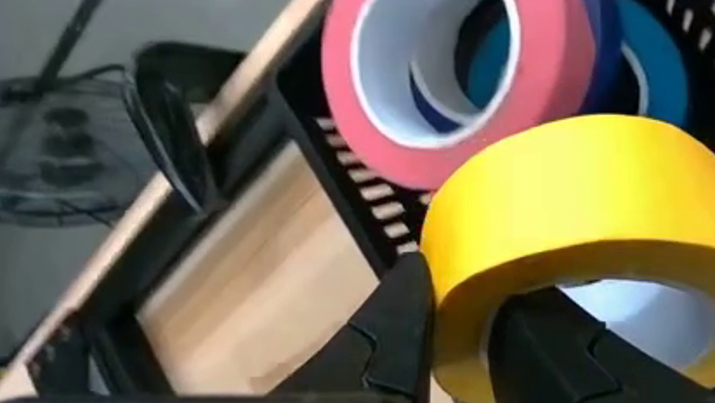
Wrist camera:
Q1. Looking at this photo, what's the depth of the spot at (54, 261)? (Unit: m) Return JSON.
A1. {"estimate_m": 1.994}

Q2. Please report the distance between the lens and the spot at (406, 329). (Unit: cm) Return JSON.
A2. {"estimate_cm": 7.5}

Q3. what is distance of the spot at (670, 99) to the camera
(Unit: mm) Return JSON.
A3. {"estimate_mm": 136}

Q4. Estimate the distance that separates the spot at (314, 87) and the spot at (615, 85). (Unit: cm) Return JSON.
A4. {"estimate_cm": 8.8}

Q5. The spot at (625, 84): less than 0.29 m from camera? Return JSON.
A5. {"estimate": true}

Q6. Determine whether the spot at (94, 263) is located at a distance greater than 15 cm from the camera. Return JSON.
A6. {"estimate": true}

